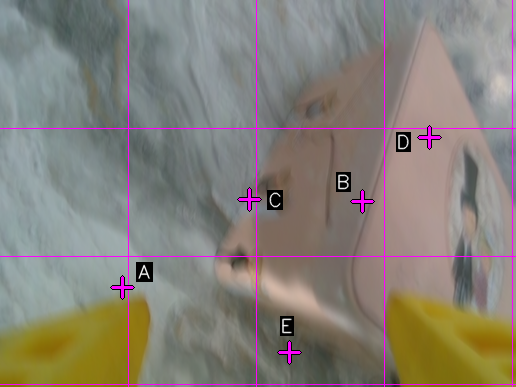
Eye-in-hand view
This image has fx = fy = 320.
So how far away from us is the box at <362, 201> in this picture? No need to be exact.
122 millimeters
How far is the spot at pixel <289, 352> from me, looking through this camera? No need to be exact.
201 millimeters
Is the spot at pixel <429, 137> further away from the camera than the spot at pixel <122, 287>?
yes
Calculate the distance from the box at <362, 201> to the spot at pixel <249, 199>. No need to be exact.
80 millimeters
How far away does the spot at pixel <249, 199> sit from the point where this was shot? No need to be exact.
188 millimeters
